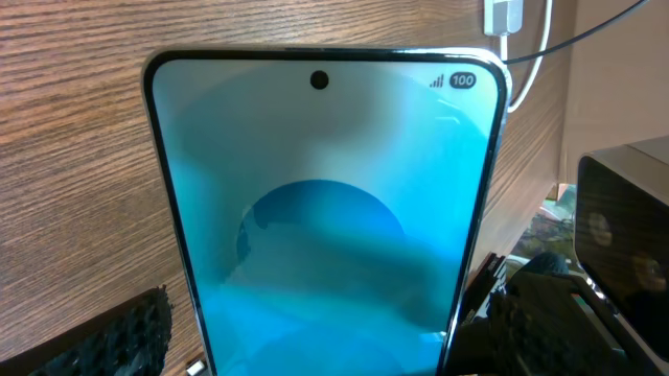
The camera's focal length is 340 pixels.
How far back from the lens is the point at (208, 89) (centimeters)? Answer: The point at (208, 89) sits about 6.7 centimeters away.
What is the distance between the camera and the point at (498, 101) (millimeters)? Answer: Looks like 66 millimeters.
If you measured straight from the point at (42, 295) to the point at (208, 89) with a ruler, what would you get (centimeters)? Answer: The distance is about 12.2 centimeters.
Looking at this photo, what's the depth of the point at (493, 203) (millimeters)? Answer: Looks like 477 millimeters.
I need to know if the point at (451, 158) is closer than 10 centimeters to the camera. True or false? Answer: True.
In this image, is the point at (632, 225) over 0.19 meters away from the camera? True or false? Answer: False.
